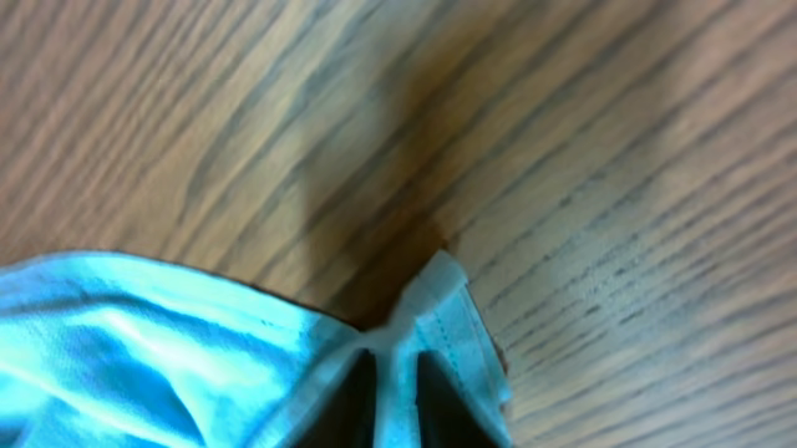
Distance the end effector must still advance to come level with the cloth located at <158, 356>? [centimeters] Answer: 2.7 centimeters
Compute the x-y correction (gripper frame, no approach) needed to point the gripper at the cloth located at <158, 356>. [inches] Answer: left: 3.0 inches, down: 0.9 inches
